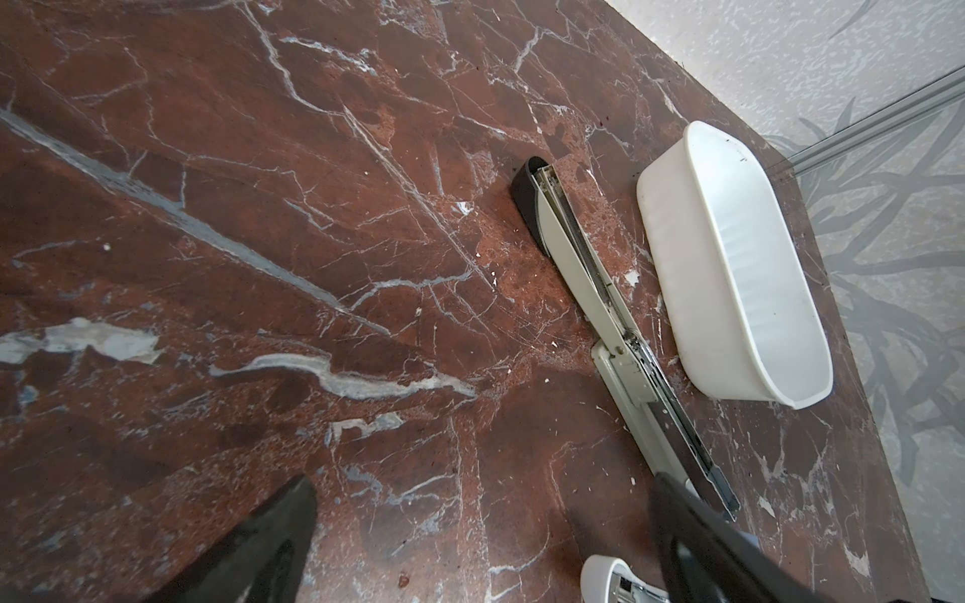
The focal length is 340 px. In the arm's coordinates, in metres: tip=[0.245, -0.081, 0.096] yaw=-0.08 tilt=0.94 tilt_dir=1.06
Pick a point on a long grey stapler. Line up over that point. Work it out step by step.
Long grey stapler: pixel (661, 428)
Spot straight below the gripper: (387, 470)
Error right in the image: about 0.193 m
Error up in the image: about 0.018 m
Image right, in the arm's axes = (cos(yaw), sin(yaw)) = (cos(-0.08), sin(-0.08)) = (0.997, -0.080)
Image up, in the arm's axes = (-sin(yaw), cos(yaw)) = (0.080, 0.997)
Move = error right * image right + error up * image up = 0.193 * (0.997, -0.080) + 0.018 * (0.080, 0.997) = (0.194, 0.003) m
Target = tip + move = (0.245, -0.081) + (0.194, 0.003) = (0.439, -0.078) m
Length of the move = sqrt(0.194^2 + 0.003^2) = 0.194 m
Lined up to begin with (within 0.02 m)? 0.194 >= 0.02, so no
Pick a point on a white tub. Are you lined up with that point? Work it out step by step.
White tub: pixel (749, 333)
Spot straight below the gripper: (387, 470)
Error right in the image: about 0.244 m
Error up in the image: about 0.079 m
Image right, in the arm's axes = (cos(yaw), sin(yaw)) = (cos(-0.08), sin(-0.08)) = (0.997, -0.080)
Image up, in the arm's axes = (-sin(yaw), cos(yaw)) = (0.080, 0.997)
Move = error right * image right + error up * image up = 0.244 * (0.997, -0.080) + 0.079 * (0.080, 0.997) = (0.250, 0.059) m
Target = tip + move = (0.245, -0.081) + (0.250, 0.059) = (0.495, -0.022) m
Length of the move = sqrt(0.250^2 + 0.059^2) = 0.257 m
Lined up (within 0.02 m)? 0.257 >= 0.02, so no
